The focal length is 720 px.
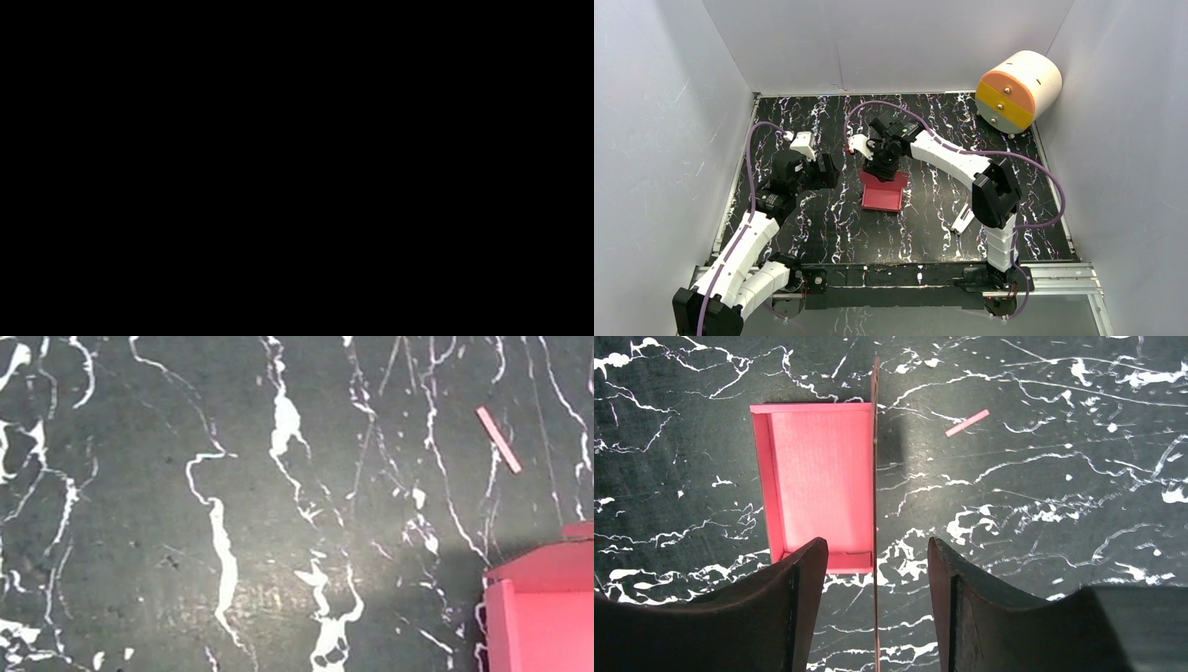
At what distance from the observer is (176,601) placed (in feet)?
0.995

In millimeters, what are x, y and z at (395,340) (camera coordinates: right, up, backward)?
(47, 76, -349)

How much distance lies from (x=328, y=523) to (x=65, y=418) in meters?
0.117

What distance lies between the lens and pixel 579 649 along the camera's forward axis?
0.320 meters

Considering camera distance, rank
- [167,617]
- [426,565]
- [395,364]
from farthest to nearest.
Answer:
1. [395,364]
2. [426,565]
3. [167,617]

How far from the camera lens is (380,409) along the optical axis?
339mm

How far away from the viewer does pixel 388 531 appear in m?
0.324

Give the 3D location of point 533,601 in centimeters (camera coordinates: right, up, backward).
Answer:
(11.0, -4.5, -32.3)

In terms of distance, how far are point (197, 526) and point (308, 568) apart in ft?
0.164

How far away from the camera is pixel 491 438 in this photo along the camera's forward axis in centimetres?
34.4

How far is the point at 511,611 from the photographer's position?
0.299 meters

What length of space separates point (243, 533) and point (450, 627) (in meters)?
0.101

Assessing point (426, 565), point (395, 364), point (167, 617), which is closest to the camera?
point (167, 617)

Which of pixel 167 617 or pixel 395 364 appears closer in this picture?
pixel 167 617

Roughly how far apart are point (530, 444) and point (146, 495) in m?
0.180

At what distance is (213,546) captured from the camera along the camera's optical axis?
0.311m

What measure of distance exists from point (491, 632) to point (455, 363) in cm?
13.1

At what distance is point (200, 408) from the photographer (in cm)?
32.7

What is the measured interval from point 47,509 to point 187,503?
5.5 centimetres

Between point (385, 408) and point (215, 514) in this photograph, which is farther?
point (385, 408)

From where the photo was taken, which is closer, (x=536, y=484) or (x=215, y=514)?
(x=215, y=514)

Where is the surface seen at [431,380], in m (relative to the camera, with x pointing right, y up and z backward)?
(0.065, 0.058, -0.347)

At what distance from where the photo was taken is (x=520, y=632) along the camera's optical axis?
1.043 feet
